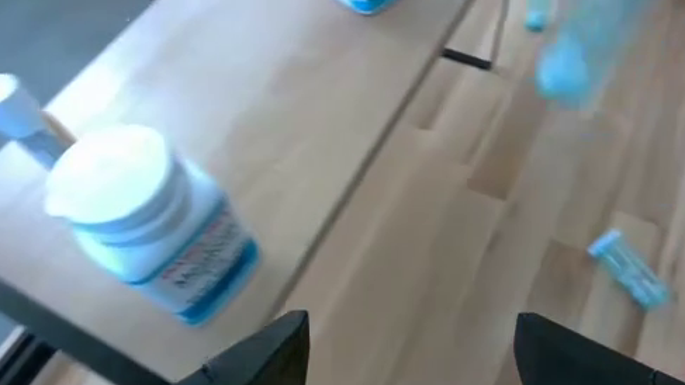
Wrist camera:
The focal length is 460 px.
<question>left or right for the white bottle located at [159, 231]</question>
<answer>left</answer>
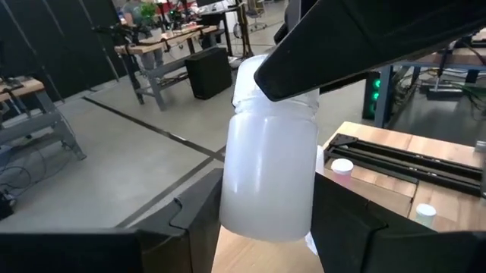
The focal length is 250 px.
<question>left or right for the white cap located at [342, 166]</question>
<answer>right</answer>
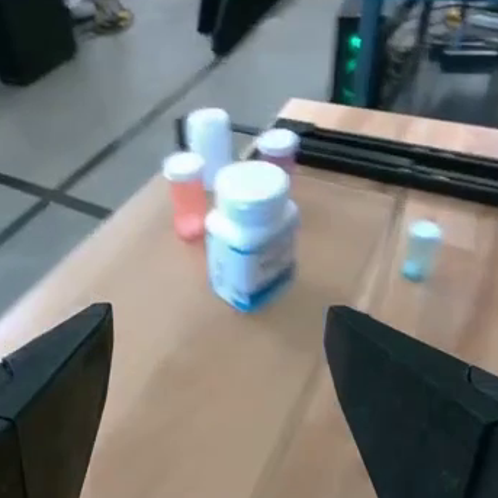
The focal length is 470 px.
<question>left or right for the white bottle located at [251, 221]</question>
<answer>right</answer>
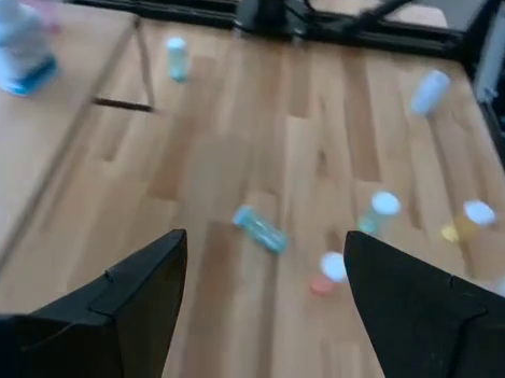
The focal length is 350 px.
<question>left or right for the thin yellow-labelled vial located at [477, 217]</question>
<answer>right</answer>
